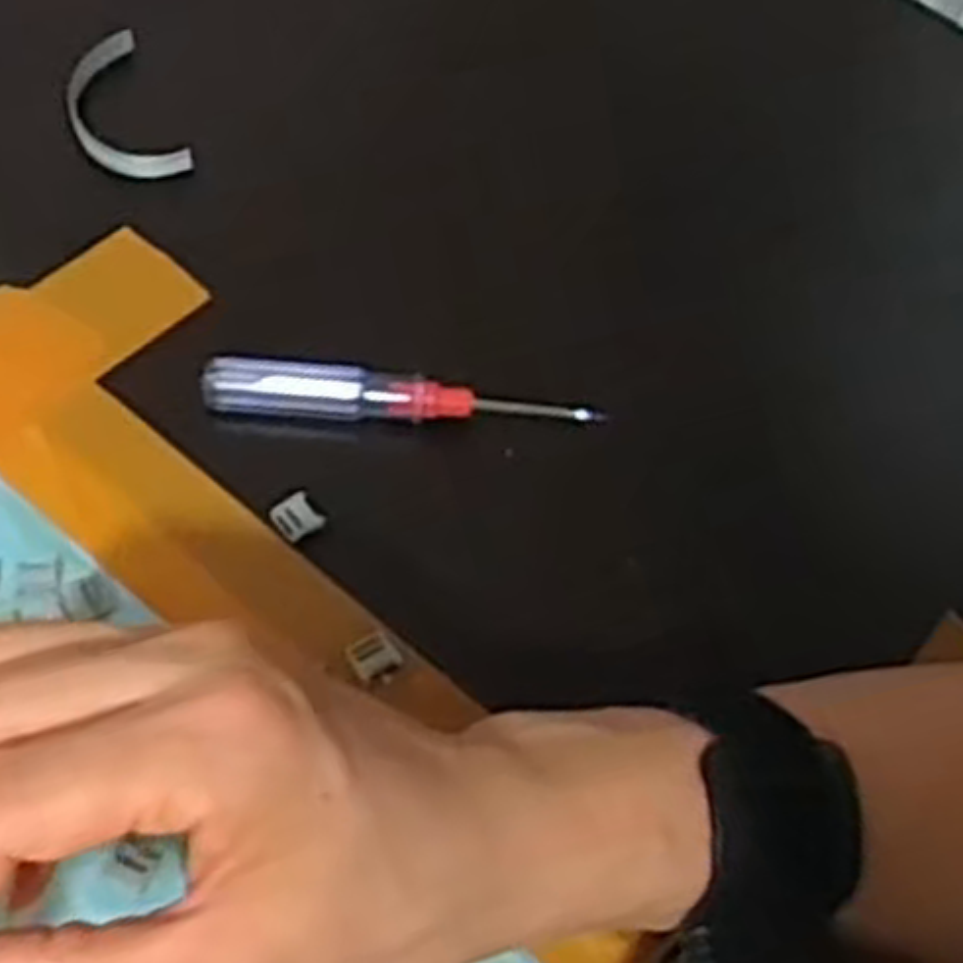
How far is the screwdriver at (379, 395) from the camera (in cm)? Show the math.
Edges: (200, 385), (605, 416)
Physical span across the view ≈ 12.6 cm
Apparent span = sqrt((605 - 200)^2 + (416 - 385)^2) = 406 px
Focal length ≈ 1470 px
Distance = focal length * physical span / apparent span = 1470 * 12.6 / 406 = 45.6 cm
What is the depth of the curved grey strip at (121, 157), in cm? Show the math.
Edges: (99, 40), (171, 182)
Physical span across the view ≈ 5.6 cm
Apparent span = sqrt((171 - 99)^2 + (182 - 40)^2) = 159 px
Distance = focal length * physical span / apparent span = 1470 * 5.6 / 159 = 51.8 cm
